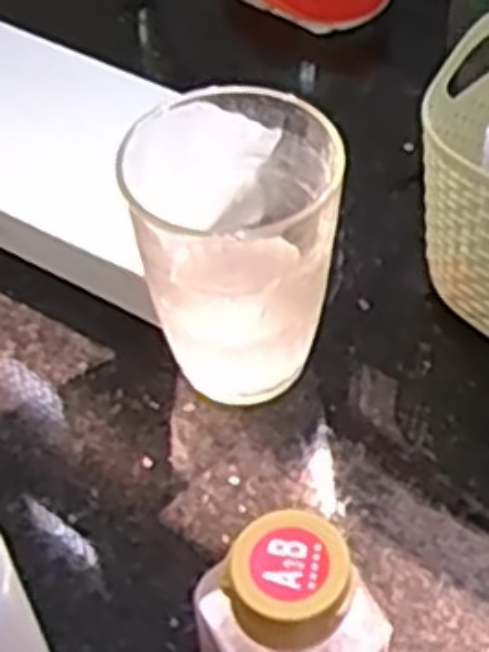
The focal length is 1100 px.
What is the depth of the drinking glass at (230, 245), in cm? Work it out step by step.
Opposite edges: (230, 87), (230, 406)
Physical span ≈ 10.7 cm
Span in pixels = 406 − 87 = 319 px
Distance from the camera = focal length × physical span / span in pixels = 1100 × 10.7 / 319 = 36.9 cm
